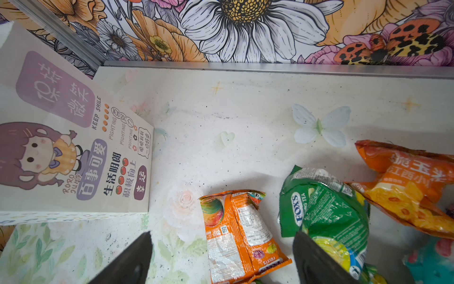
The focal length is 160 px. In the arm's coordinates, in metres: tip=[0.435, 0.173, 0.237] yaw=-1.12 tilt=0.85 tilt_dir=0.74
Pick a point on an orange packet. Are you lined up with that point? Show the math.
Orange packet: at (245, 253)
Where the gripper would land if lowered straight down: (254, 221)
Offset right in the picture ≈ -0.021 m
Offset up in the picture ≈ -0.045 m
Picture right, in the arm's axes = (cos(yaw), sin(yaw)) = (cos(-1.12), sin(-1.12)) = (0.436, -0.900)
Picture up, in the arm's axes = (-sin(yaw), cos(yaw)) = (0.900, 0.436)
Move = offset right * picture right + offset up * picture up = -0.021 * (0.436, -0.900) + (-0.045) * (0.900, 0.436) = (-0.050, -0.001) m
Goal = tip + move = (0.435, 0.173) + (-0.050, -0.001) = (0.385, 0.172) m
Length of the move = sqrt((-0.050)^2 + (-0.001)^2) = 0.050 m
Lined up (within 0.02 m)? 0.050 >= 0.02, so no
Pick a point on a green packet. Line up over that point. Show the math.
Green packet: at (322, 207)
Where the gripper would land if lowered straight down: (254, 221)
Offset right in the picture ≈ 0.096 m
Offset up in the picture ≈ 0.019 m
Picture right, in the arm's axes = (cos(yaw), sin(yaw)) = (cos(-1.12), sin(-1.12)) = (0.436, -0.900)
Picture up, in the arm's axes = (-sin(yaw), cos(yaw)) = (0.900, 0.436)
Move = offset right * picture right + offset up * picture up = 0.096 * (0.436, -0.900) + 0.019 * (0.900, 0.436) = (0.059, -0.078) m
Goal = tip + move = (0.435, 0.173) + (0.059, -0.078) = (0.494, 0.095) m
Length of the move = sqrt(0.059^2 + (-0.078)^2) = 0.098 m
Already lined up (within 0.02 m)? 0.098 >= 0.02, so no
